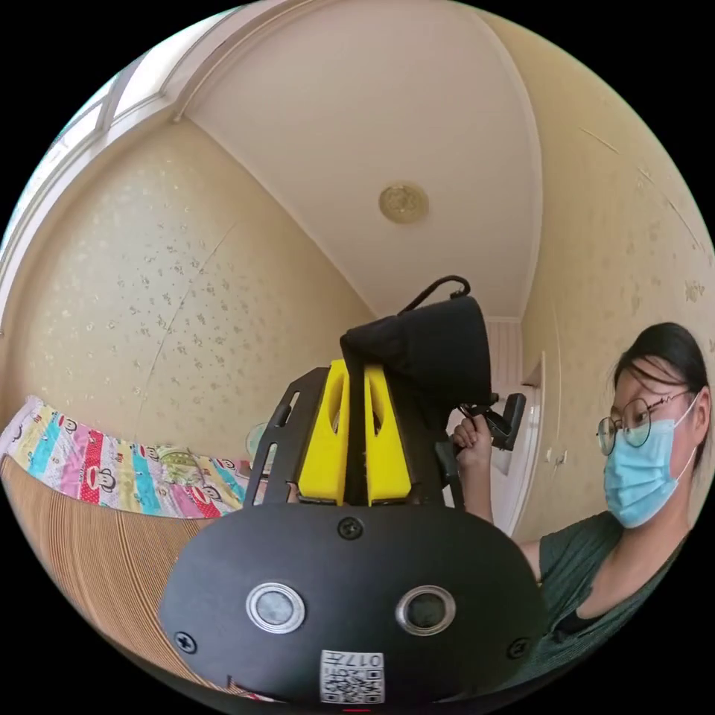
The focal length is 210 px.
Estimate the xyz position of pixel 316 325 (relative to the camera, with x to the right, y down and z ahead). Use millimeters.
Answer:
(-536, -482, 2500)

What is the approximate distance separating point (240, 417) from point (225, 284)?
47.61 inches

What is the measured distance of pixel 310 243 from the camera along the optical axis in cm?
233.8

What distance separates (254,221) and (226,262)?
22.84 inches

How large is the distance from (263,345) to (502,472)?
9.990ft

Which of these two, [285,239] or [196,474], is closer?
[196,474]

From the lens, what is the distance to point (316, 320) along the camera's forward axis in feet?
8.195

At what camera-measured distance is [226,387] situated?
5.298 ft

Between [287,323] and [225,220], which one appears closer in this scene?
[225,220]

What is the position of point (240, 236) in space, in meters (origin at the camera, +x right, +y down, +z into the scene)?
(-1.150, -1.221, 1.587)

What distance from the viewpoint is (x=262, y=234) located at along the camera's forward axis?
70.32 inches

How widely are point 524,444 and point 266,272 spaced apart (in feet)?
11.631

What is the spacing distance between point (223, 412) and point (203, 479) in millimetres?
640

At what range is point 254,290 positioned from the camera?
1.796 metres

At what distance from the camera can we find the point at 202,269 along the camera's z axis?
53.08 inches

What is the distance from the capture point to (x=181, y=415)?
127.1 cm

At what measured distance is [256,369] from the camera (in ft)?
6.130

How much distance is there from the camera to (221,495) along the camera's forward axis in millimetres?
1016

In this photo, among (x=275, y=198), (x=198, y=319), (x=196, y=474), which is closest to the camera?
(x=196, y=474)

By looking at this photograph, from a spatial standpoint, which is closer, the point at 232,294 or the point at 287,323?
the point at 232,294

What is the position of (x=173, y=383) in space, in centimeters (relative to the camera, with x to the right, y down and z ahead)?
(-143.4, 13.9, 123.0)

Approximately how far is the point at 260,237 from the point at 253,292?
608 millimetres

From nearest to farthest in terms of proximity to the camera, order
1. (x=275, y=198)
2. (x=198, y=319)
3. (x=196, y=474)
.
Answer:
(x=196, y=474), (x=198, y=319), (x=275, y=198)
